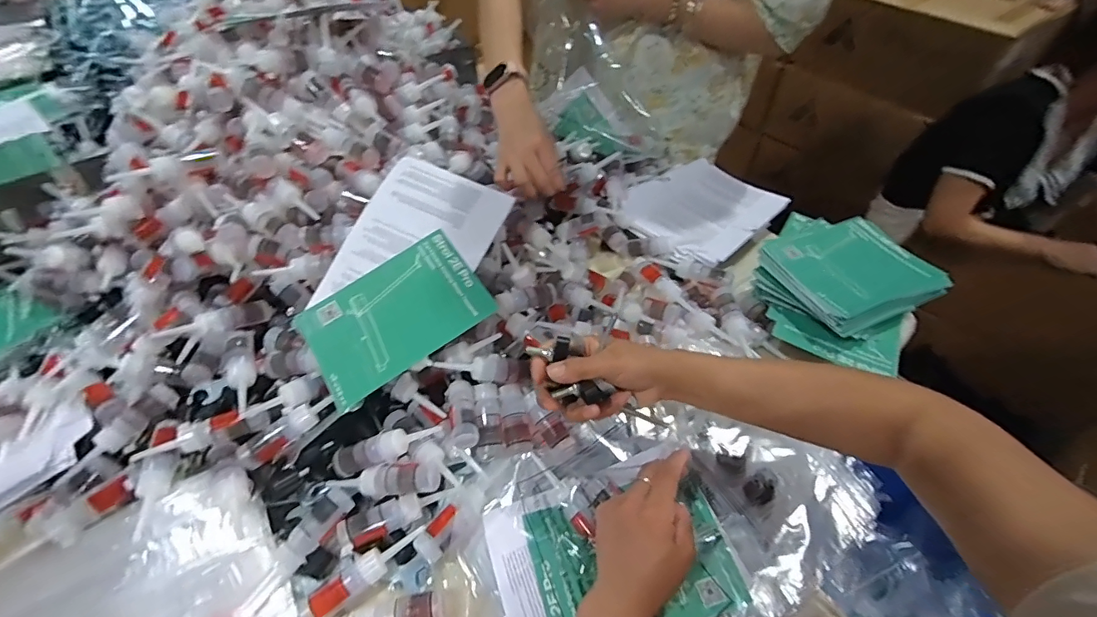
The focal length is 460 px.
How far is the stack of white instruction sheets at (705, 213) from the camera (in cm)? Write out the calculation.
Endpoints: (621, 214), (790, 201)
Real size ≈ 26.0 cm
Size in the image = √((790 − 621)² + (214 − 201)²) = 169 px
Distance from the camera = focal length × real size / size in the image = 460 × 26.0 / 169 = 70.8 cm
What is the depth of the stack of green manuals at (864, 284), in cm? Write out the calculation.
Endpoints: (761, 246), (908, 334)
Real size ≈ 21.1 cm
Size in the image = √((908 − 761)² + (334 − 246)²) = 171 px
Distance from the camera = focal length × real size / size in the image = 460 × 21.1 / 171 = 56.8 cm
